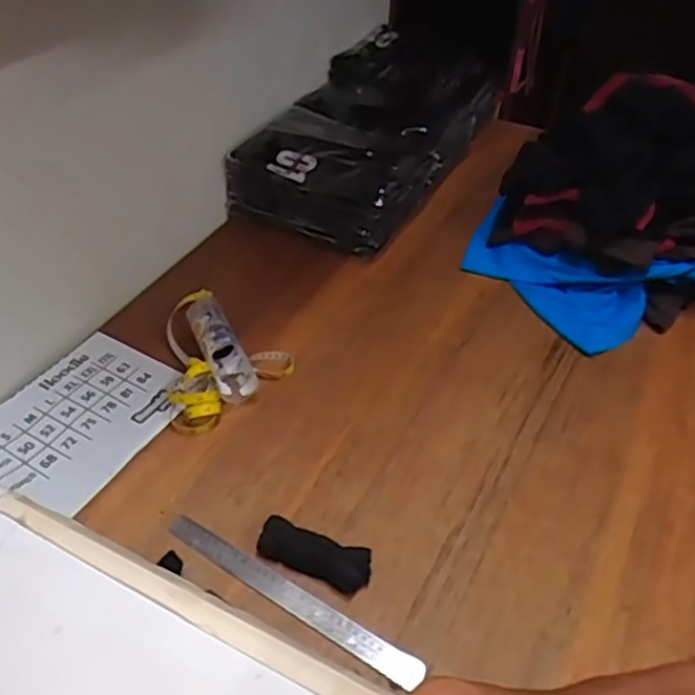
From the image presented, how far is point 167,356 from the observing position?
100.4cm

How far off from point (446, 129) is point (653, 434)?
749 millimetres

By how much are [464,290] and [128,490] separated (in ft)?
2.072

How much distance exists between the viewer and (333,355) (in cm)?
100.9

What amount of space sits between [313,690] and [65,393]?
594mm

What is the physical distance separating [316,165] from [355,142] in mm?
101

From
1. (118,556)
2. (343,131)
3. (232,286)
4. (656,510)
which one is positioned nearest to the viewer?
(118,556)

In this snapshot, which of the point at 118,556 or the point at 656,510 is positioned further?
the point at 656,510

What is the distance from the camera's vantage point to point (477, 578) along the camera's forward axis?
77.6 cm

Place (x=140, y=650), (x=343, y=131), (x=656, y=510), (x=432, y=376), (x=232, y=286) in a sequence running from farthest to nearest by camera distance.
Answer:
1. (x=343, y=131)
2. (x=232, y=286)
3. (x=432, y=376)
4. (x=656, y=510)
5. (x=140, y=650)

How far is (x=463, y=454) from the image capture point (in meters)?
0.917

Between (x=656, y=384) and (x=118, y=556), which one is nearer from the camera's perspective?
(x=118, y=556)

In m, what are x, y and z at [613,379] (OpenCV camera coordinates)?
(0.401, 0.048, 1.026)

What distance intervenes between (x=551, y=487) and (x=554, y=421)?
0.116 meters

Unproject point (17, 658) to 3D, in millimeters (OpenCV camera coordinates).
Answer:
(-253, 238, 521)

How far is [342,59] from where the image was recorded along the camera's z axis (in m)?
1.446

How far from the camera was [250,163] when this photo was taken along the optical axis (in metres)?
1.175

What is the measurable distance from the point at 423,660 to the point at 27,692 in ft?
1.245

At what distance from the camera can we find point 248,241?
1.165 meters

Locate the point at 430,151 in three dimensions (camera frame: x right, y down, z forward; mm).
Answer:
(157, -368, 1280)

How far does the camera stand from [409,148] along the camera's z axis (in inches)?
49.53

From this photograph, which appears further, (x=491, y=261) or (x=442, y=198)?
(x=442, y=198)

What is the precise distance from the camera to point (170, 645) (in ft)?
1.758
